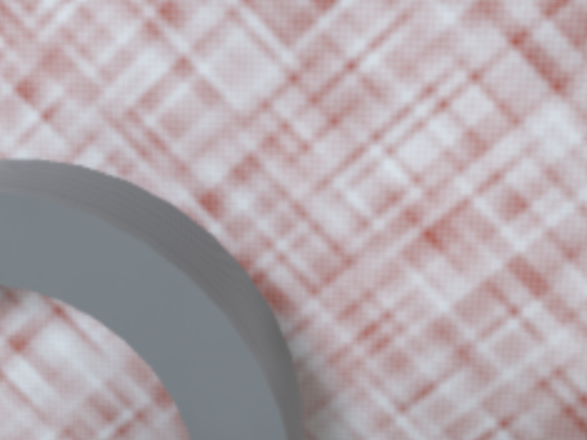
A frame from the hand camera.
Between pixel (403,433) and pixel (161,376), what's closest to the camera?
pixel (161,376)

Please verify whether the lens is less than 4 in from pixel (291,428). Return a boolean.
False

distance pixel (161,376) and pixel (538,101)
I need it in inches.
3.2

